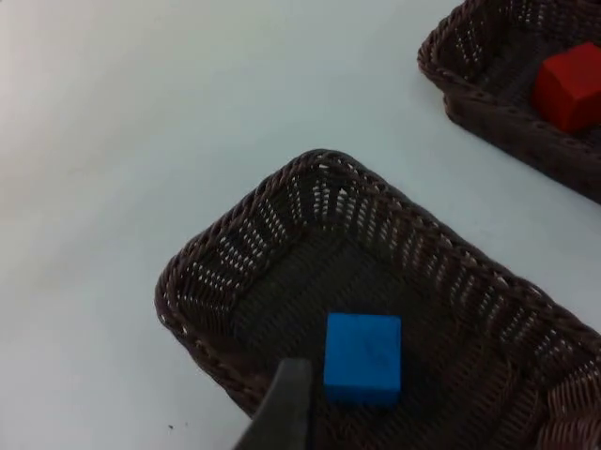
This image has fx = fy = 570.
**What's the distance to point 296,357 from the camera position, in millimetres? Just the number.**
430

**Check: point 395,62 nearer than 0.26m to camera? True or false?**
False.

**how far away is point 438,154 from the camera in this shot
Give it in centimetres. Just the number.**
52.9

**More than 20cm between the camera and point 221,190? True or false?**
True.

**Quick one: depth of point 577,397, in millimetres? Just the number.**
378

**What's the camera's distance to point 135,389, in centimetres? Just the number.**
44.0

